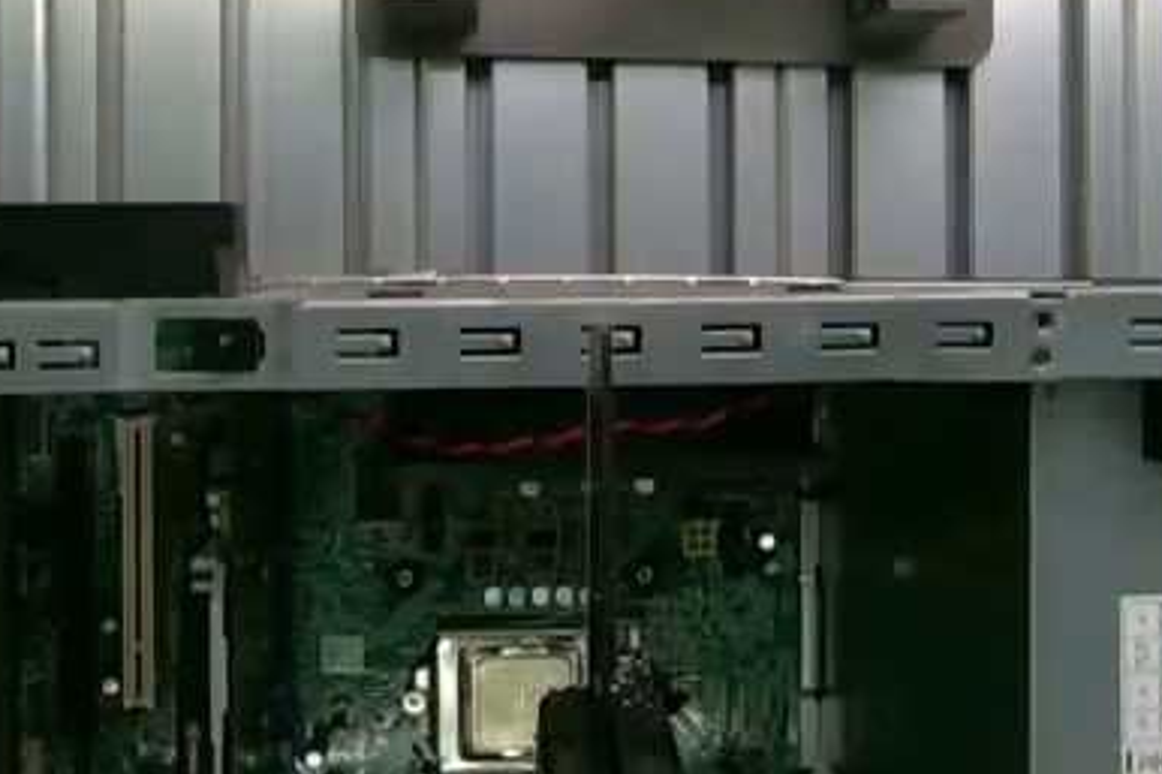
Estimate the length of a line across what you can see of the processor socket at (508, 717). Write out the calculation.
True size ~ 4.4 cm
Opposite edges: (508, 630), (508, 772)
Size in pixels = 772 - 630 = 142 px
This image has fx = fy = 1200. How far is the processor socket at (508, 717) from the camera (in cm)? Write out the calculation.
Depth = focal length * true size / size in pixels = 1200 * 4.4 / 142 = 37.2 cm
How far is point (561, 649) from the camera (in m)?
0.370
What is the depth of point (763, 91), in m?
0.390
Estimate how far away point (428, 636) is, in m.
0.373
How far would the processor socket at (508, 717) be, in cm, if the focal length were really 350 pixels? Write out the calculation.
Depth = focal length * true size / size in pixels = 350 * 4.4 / 142 = 10.8 cm
